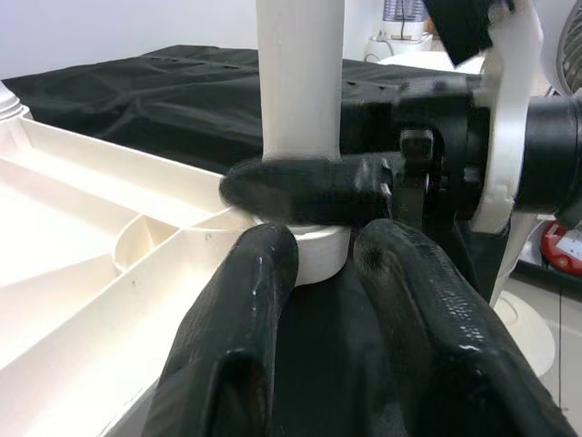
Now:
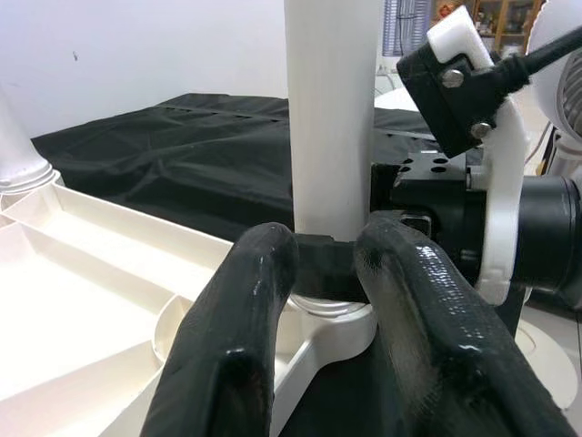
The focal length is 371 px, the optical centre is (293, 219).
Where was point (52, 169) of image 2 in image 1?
[19, 103]
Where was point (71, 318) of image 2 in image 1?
[31, 241]
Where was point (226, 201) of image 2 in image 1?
[205, 139]
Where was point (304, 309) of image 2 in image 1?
hidden
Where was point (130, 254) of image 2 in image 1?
[97, 181]
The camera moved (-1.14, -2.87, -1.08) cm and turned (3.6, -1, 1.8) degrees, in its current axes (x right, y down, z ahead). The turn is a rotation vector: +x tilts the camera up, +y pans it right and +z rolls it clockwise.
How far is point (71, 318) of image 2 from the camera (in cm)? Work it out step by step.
In image 1: (31, 241)
Lens distortion: small
Without the rotation = (31, 241) rotated by (-3.6, 1, -1.8) degrees = (40, 272)
Disparity in y = 272 - 318 = -46 px
Pixels from centre = 272 - 219 = 53 px
Depth = (focal length × move down - pixels from centre × move ahead) / disparity = (371 × (-2.87) - 53 × (-1.08)) / (-46) = (-1064.77 - (-57.24)) / (-46) = -1007.53 / (-46) = 21.9 cm
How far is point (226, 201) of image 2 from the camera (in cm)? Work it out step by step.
In image 1: (205, 139)
Lens distortion: small
Without the rotation = (205, 139) rotated by (-3.6, 1, -1.8) degrees = (211, 166)
Disparity in y = 166 - 201 = -35 px
Pixels from centre = 166 - 219 = -53 px
Depth = (focal length × move down - pixels from centre × move ahead) / disparity = (371 × (-2.87) - (-53) × (-1.08)) / (-35) = (-1064.77 - 57.24) / (-35) = -1122.01 / (-35) = 32.1 cm
